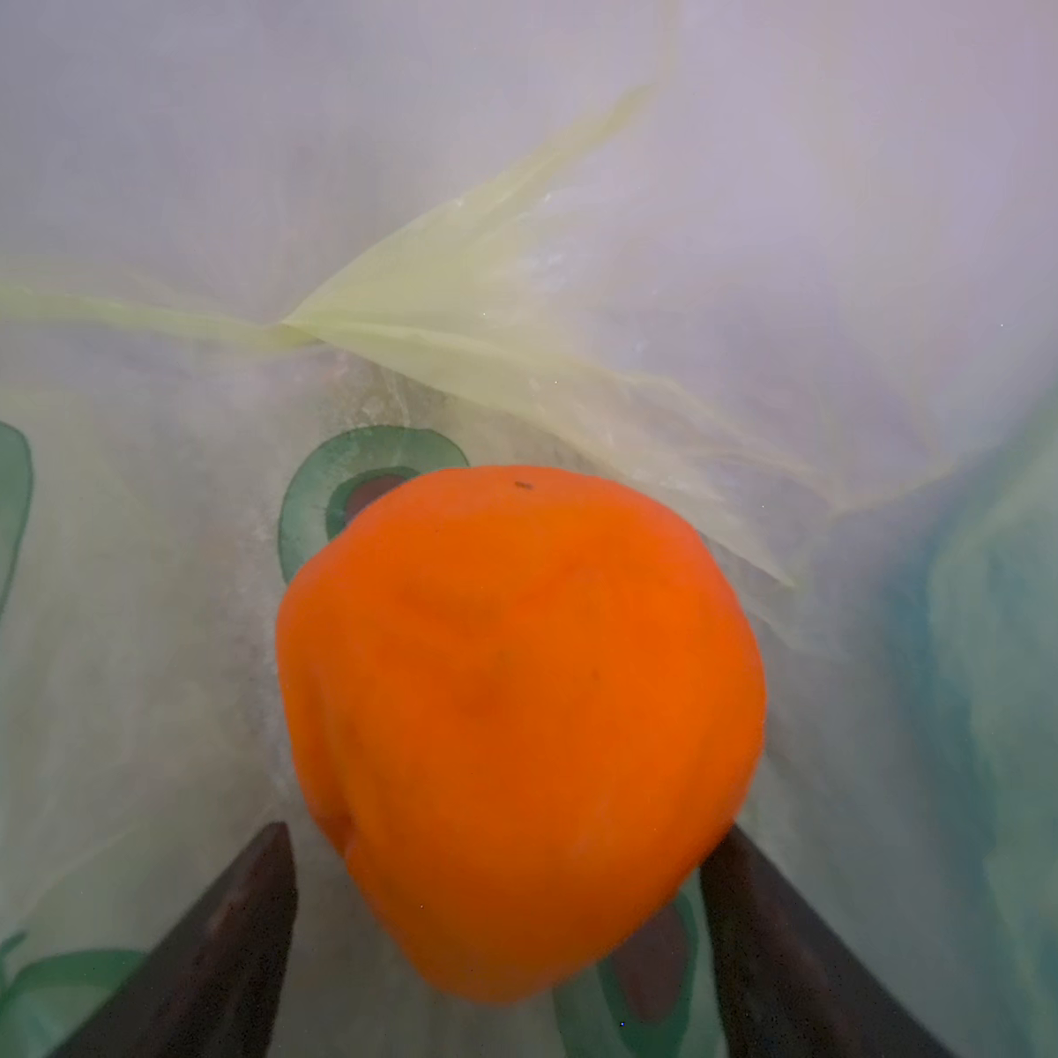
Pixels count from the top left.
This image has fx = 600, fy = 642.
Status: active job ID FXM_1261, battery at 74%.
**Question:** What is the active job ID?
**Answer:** The active job ID is FXM_1261.

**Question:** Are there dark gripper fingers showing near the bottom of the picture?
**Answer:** Yes, two dark fingers reach in from the bottom edge.

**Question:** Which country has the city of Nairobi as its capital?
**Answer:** Nairobi is the capital of Kenya.

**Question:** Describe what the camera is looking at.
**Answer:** A smooth, rounded orange object that narrows toward the bottom sits in the lower middle of the view, between two dark gripper fingers. Behind it is a pale, wrinkled, see-through sheet with green and dark reddish printed shapes, and there is a bluish-green area on the right.

**Question:** The orange fruit at pixel <511, 714>: how wide? I need it in m.
**Answer:** 0.068

